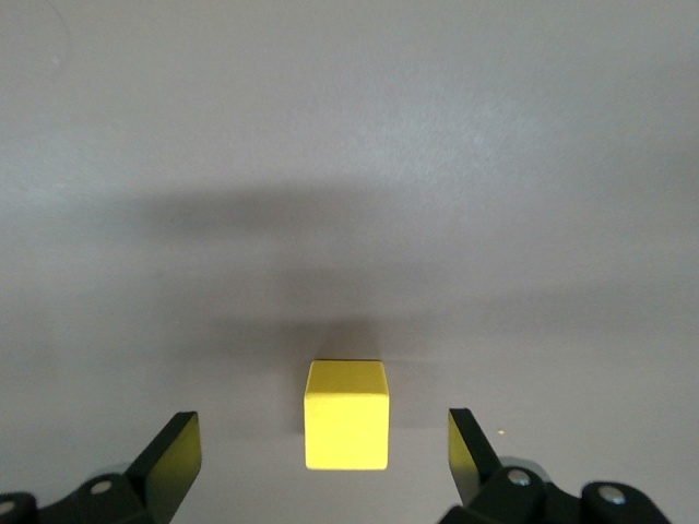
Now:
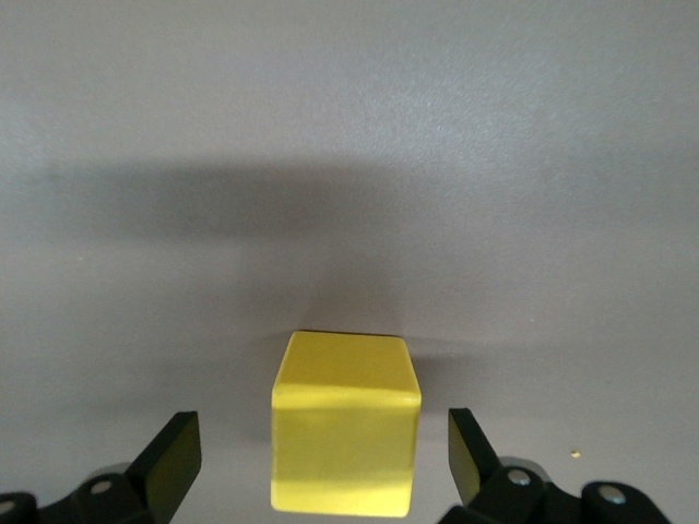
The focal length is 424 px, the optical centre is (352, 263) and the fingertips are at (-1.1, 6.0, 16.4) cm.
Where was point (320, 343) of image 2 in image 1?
[329, 367]
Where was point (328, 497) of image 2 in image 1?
[340, 460]
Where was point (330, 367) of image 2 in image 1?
[336, 382]
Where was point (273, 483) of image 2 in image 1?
[306, 452]
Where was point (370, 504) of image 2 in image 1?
[365, 463]
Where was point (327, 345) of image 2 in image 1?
[333, 368]
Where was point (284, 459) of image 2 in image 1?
[312, 438]
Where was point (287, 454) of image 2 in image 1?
[314, 435]
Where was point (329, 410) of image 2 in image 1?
[337, 407]
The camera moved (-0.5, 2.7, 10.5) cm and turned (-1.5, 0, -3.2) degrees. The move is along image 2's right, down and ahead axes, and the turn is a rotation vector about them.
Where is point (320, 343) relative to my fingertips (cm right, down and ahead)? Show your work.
Match in image 1: (329, 367)
Lens distortion: small
Without the rotation = (329, 367) rotated by (1.5, 0, 3.2) degrees = (324, 354)
Parallax in y = 354 - 343 = 11 px
Pixels from centre = 354 - 263 = 91 px
Depth = (focal length · move down - pixels from centre · move ahead) / parallax = (424 · 2.7 - 91 · 10.5) / 11 = (1144.8 - 955.5) / 11 = 189.3 / 11 = 17.2 cm
Right of the camera = (x - centre x) · depth / focal length = (320 - 352) · 17.2 / 424 = -1.3 cm
Down from the camera = (y - centre y) · depth / focal length = (343 - 263) · 17.2 / 424 = 3.2 cm
From the fingertips = (right, down, depth) - fingertips = (-1.3, 3.2, 17.2) - (-1.1, 6.0, 16.4) = (-0.2, -2.8, 0.8) cm
Would closing now pinch that exact spot? no
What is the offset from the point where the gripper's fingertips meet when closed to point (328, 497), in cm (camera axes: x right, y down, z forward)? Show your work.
Match in image 1: (340, 460)
Lens distortion: small
Without the rotation = (340, 460) rotated by (1.5, 0, 3.2) degrees = (330, 446)
Parallax in y = 446 - 497 = -51 px
Pixels from centre = 446 - 263 = 183 px
Depth = (focal length · move down - pixels from centre · move ahead) / parallax = (424 · 2.7 - 183 · 10.5) / (-51) = (1144.8 - 1921.5) / (-51) = -776.7 / (-51) = 15.2 cm
Right of the camera = (x - centre x) · depth / focal length = (328 - 352) · 15.2 / 424 = -0.9 cm
Down from the camera = (y - centre y) · depth / focal length = (497 - 263) · 15.2 / 424 = 8.4 cm
From the fingertips = (right, down, depth) - fingertips = (-0.9, 8.4, 15.2) - (-1.1, 6.0, 16.4) = (0.2, 2.4, -1.2) cm
Would closing now pinch that exact spot? no
